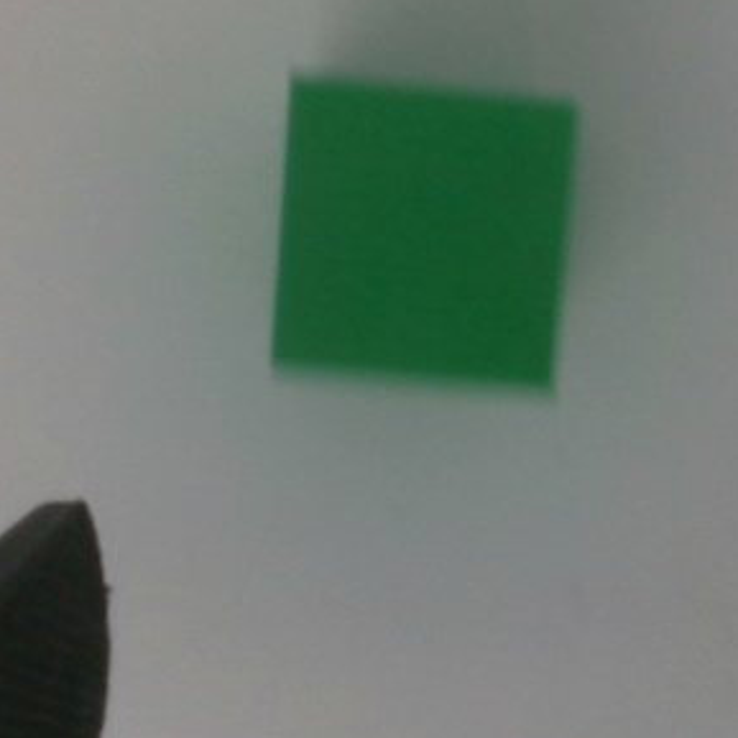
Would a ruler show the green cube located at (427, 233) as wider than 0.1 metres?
no
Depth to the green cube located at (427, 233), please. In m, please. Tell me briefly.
0.192 metres, roughly.
